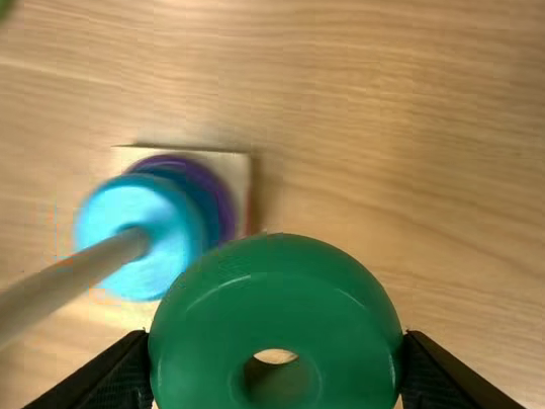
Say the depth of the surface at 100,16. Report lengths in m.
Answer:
0.246 m
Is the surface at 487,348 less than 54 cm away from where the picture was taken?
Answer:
yes
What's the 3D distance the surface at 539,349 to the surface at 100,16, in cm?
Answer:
35.5 cm
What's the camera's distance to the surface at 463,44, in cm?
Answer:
22.4 cm
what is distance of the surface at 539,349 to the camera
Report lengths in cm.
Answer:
25.3 cm
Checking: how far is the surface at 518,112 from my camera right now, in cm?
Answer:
22.8 cm
